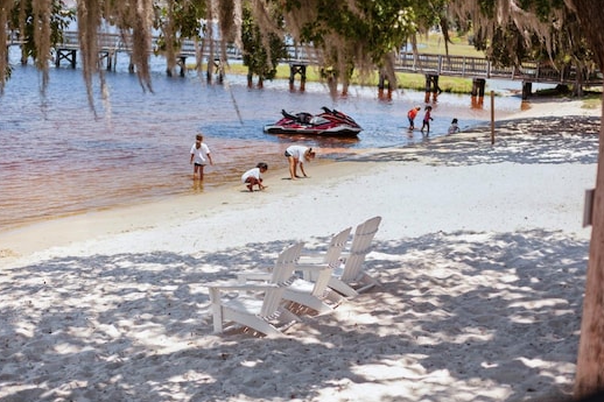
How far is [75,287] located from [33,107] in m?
41.0

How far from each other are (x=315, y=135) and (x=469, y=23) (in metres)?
10.9

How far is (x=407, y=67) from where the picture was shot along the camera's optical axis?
48151 millimetres

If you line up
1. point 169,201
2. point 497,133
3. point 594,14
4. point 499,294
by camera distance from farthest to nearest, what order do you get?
1. point 497,133
2. point 169,201
3. point 499,294
4. point 594,14

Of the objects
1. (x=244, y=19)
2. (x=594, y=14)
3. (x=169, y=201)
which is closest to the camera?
(x=594, y=14)

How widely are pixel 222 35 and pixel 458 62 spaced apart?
46798 mm

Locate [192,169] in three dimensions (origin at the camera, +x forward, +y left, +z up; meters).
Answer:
(27.12, 3.11, 0.90)

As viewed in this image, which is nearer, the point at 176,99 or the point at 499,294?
the point at 499,294

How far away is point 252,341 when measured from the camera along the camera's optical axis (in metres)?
8.27

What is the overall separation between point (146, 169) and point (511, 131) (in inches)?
462

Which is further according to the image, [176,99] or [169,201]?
[176,99]

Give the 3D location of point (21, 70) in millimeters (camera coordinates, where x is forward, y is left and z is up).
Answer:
(79298, 23526, 10955)

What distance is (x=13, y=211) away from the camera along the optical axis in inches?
813

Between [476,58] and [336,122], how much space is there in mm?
19591

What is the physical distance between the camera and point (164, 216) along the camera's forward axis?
1827cm

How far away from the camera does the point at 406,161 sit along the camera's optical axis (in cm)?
2472

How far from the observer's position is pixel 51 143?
111 feet

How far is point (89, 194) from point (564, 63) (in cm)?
2625

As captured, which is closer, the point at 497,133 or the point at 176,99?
the point at 497,133

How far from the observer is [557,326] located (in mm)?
7998

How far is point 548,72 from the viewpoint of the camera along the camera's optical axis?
160 feet

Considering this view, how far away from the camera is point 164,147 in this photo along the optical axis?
109ft

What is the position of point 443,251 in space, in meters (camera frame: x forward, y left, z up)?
(11.37, -1.69, -0.60)
